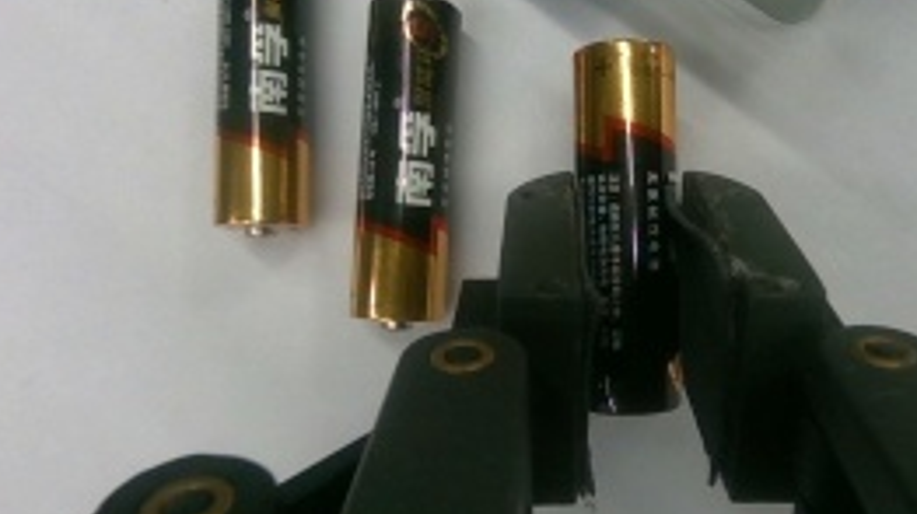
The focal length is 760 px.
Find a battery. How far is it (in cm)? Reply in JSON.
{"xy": [400, 250], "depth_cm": 11.2}
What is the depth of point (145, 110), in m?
0.131
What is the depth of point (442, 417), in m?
0.064
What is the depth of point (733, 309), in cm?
7.5
